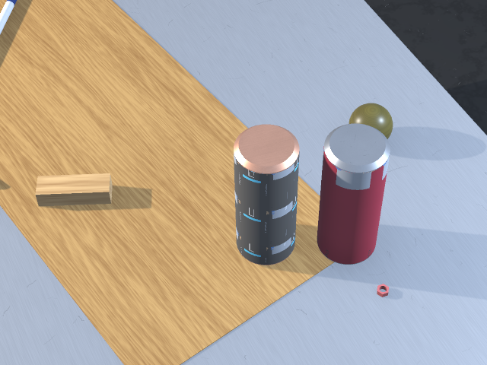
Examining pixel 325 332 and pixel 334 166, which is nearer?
pixel 334 166

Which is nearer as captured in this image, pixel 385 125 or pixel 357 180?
pixel 357 180

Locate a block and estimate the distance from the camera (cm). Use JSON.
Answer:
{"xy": [74, 189], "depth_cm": 90.3}

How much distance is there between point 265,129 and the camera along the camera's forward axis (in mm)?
790

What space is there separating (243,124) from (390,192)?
165 millimetres

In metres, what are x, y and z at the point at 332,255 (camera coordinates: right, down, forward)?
(0.078, 0.064, 0.857)

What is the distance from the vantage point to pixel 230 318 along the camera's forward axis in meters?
0.83

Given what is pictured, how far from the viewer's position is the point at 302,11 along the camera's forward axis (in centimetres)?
108.9

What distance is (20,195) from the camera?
36.32 inches

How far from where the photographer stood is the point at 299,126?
976mm

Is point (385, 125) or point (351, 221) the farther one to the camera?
point (385, 125)

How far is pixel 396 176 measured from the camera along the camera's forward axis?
93.2 centimetres

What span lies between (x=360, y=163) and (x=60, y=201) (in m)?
0.30

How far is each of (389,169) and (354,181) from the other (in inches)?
6.85

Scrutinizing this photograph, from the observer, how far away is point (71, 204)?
0.91 meters

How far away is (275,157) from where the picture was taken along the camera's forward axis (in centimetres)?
77.0

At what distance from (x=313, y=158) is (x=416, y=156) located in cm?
10.0

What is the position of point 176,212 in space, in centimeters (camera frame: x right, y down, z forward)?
(-6.3, 2.8, 90.7)
